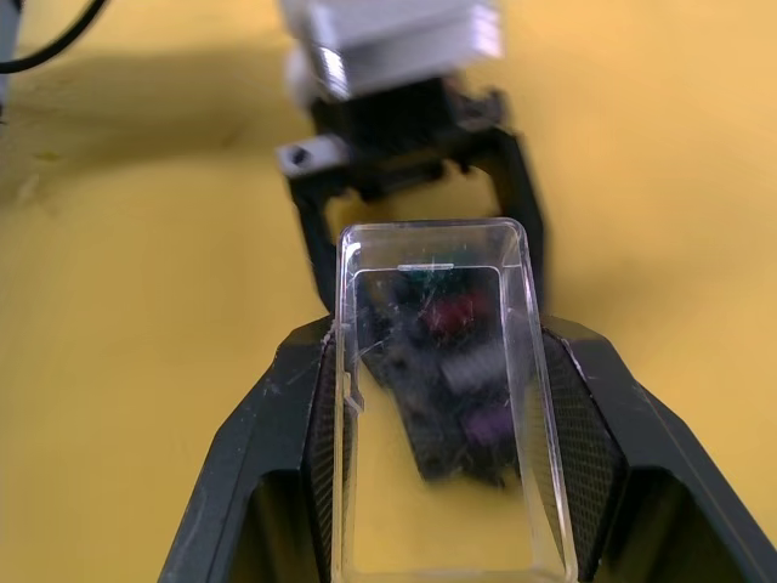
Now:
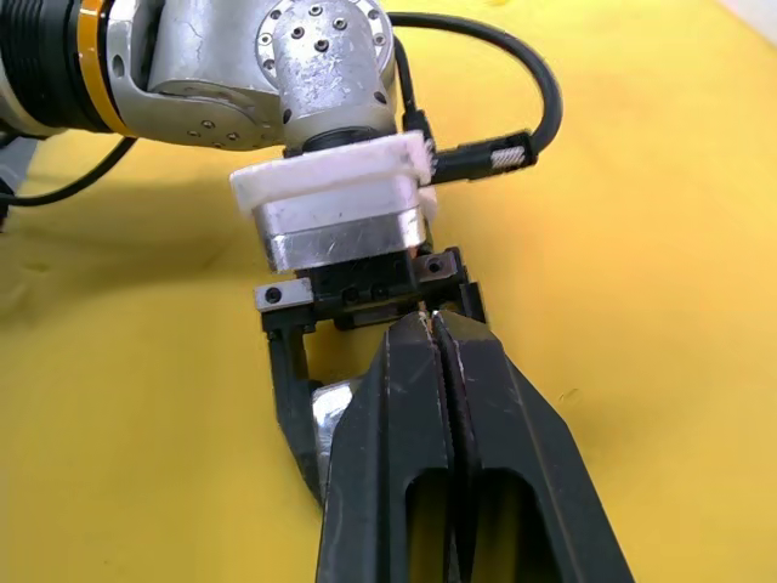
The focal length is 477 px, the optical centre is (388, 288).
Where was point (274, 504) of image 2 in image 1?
hidden
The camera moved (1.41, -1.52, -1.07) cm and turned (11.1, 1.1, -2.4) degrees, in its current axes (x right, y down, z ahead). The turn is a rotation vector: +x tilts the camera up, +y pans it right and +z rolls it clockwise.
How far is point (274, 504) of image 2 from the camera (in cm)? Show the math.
In image 1: hidden, so can't triangulate
Estimated depth ≈ 16.6 cm
